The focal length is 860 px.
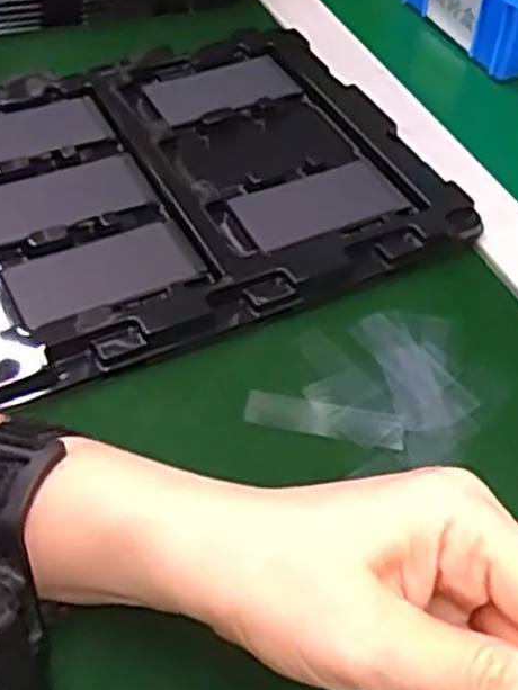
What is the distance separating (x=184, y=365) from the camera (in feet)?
1.29

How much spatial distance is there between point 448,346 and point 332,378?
0.06 m

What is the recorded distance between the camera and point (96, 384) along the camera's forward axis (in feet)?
1.24

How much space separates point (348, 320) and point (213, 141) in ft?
0.48

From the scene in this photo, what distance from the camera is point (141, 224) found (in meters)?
0.44

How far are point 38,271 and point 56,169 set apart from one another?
0.08m

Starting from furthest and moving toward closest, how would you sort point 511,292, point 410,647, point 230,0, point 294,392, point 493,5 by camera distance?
point 230,0 > point 493,5 > point 511,292 > point 294,392 > point 410,647

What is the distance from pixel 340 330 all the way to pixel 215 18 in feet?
0.97

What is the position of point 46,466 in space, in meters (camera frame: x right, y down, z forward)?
(-0.065, 0.037, 0.268)

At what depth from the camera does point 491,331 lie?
0.41 m

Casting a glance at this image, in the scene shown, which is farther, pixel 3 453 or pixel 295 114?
pixel 295 114

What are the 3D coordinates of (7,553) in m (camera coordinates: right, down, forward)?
(-0.076, 0.062, 0.265)

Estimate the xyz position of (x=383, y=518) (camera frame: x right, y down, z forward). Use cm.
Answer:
(3.3, 4.6, 23.1)

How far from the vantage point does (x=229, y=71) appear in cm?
52.9

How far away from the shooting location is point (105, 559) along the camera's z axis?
25.6cm

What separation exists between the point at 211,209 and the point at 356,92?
5.54 inches

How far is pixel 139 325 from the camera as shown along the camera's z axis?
1.274 ft

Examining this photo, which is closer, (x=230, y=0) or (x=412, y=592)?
(x=412, y=592)

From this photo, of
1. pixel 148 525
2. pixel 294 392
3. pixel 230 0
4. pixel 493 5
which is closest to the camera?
pixel 148 525

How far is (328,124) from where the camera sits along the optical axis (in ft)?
1.65

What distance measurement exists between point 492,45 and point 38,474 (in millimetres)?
433

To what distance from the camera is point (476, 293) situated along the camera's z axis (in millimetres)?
427

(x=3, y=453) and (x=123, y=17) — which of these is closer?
(x=3, y=453)
